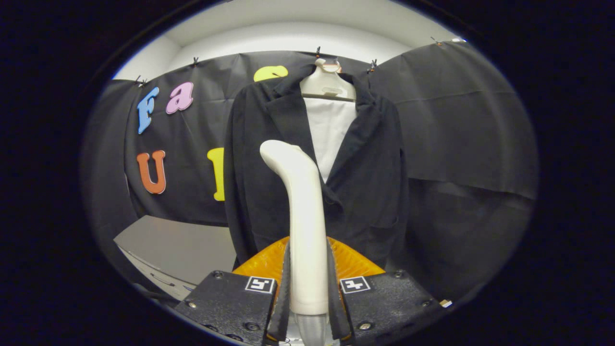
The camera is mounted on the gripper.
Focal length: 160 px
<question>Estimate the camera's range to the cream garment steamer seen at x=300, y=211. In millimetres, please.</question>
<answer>about 120 millimetres</answer>
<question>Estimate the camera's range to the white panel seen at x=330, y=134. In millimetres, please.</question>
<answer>about 299 millimetres</answer>
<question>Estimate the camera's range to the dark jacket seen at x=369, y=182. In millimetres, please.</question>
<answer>about 303 millimetres</answer>
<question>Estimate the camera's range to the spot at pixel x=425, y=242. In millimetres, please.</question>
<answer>about 474 millimetres</answer>
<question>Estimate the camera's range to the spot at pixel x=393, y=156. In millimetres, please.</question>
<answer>about 312 millimetres</answer>
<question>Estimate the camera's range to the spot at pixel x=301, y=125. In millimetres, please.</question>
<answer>about 274 millimetres</answer>
